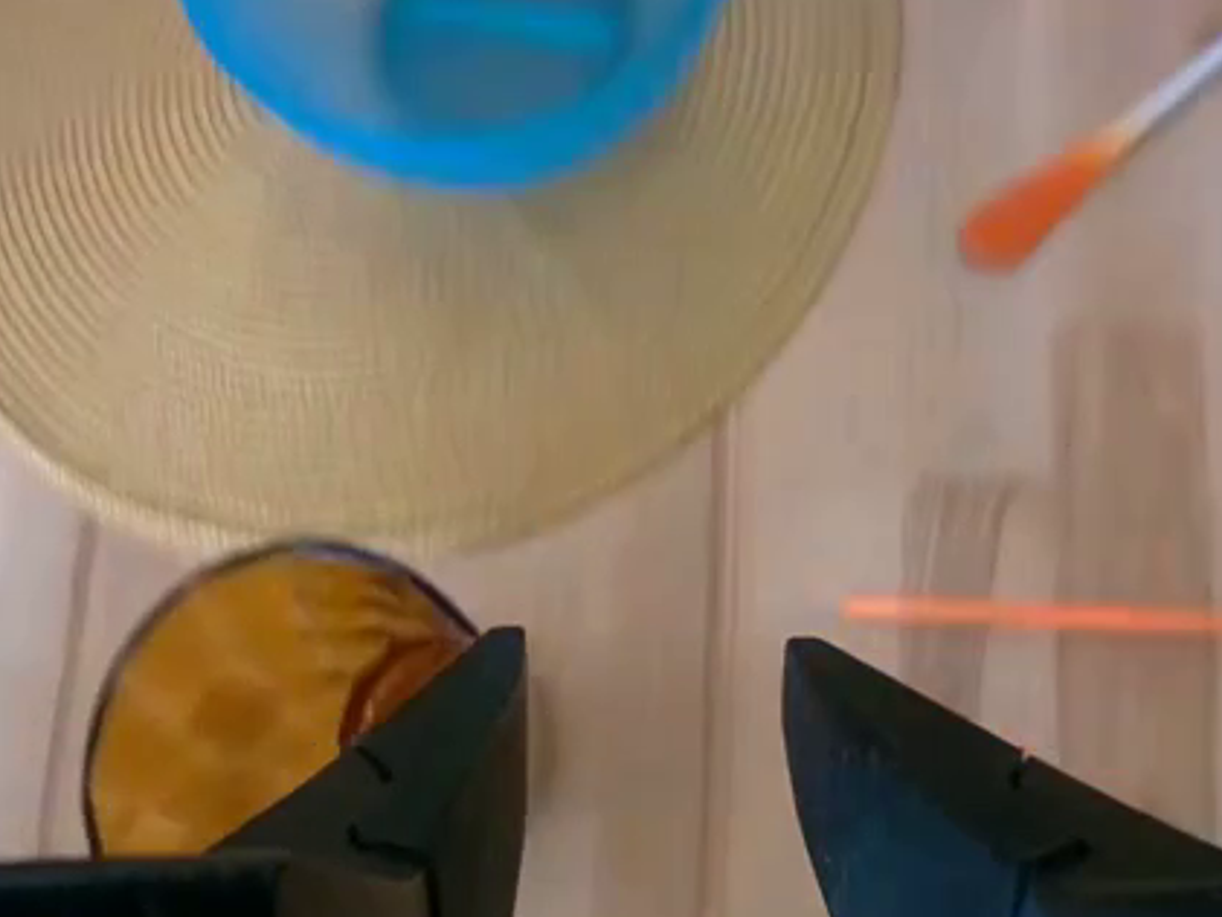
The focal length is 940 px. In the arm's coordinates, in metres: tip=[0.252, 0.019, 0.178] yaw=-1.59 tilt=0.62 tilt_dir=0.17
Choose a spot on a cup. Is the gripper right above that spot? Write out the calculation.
Cup: pixel (251, 692)
Going straight down, the gripper lands at: (698, 727)
Offset right in the picture ~ -0.087 m
Offset up in the picture ~ 0.004 m
Picture right, in the arm's axes = (cos(yaw), sin(yaw)) = (cos(-1.59), sin(-1.59)) = (-0.019, -1.000)
Picture up, in the arm's axes = (-sin(yaw), cos(yaw)) = (1.000, -0.019)
Move = offset right * picture right + offset up * picture up = -0.087 * (-0.019, -1.000) + 0.004 * (1.000, -0.019) = (0.006, 0.087) m
Target = tip + move = (0.252, 0.019) + (0.006, 0.087) = (0.258, 0.106) m
Length of the move = sqrt(0.006**2 + 0.087**2) = 0.087 m
Lined up (within 0.02 m)? 0.087 >= 0.02, so no
